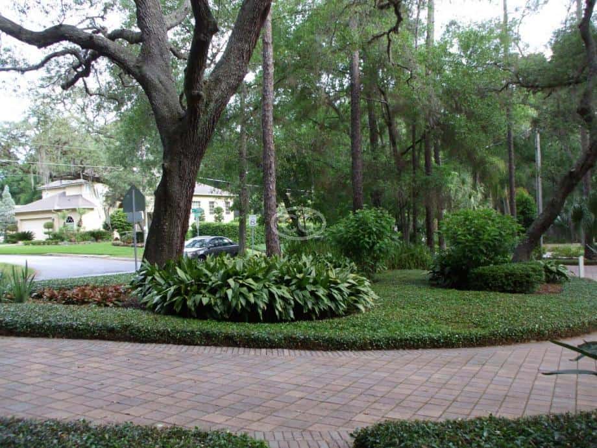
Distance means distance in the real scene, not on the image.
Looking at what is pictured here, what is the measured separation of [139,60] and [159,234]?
3.66 meters

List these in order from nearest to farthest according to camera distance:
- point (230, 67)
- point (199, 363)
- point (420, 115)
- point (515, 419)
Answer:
point (515, 419)
point (199, 363)
point (230, 67)
point (420, 115)

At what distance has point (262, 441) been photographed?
3293 mm

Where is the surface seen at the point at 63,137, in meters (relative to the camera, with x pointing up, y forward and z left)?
(7.55, 43.38, 20.66)

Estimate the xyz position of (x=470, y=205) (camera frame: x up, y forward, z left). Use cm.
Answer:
(99, 2655, -926)

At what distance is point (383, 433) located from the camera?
326cm

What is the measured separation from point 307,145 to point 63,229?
108 ft

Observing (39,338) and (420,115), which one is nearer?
(39,338)

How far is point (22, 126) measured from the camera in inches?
1741

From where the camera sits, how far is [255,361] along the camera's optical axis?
19.7 feet

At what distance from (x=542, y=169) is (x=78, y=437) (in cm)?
2771

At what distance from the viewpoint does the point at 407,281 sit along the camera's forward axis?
46.0 feet

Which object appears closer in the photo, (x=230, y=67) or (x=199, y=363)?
(x=199, y=363)

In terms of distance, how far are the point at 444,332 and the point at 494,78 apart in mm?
12302

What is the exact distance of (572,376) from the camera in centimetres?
544

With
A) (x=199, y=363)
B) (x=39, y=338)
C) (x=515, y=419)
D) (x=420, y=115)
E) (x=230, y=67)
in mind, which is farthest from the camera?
(x=420, y=115)

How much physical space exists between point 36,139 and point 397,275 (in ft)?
130

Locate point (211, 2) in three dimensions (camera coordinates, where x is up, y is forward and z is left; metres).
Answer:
(7.46, 16.62, 2.94)

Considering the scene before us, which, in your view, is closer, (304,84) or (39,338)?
(39,338)

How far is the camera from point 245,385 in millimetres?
5051

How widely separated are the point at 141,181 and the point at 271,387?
39.4 metres

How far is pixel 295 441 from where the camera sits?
369cm

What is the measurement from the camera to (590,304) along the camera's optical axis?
372 inches
